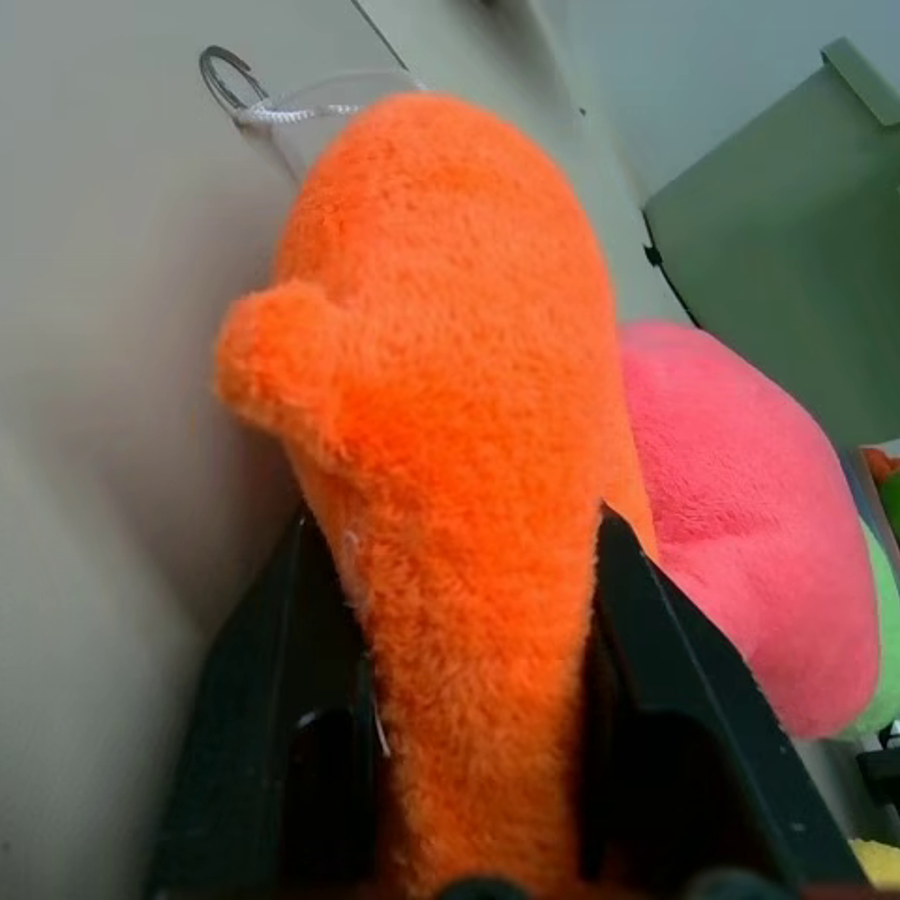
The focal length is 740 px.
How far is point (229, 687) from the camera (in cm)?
6.2
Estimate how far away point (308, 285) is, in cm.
6.6
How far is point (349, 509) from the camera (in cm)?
6.4
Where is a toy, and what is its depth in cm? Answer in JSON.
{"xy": [426, 357], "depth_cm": 6.4}
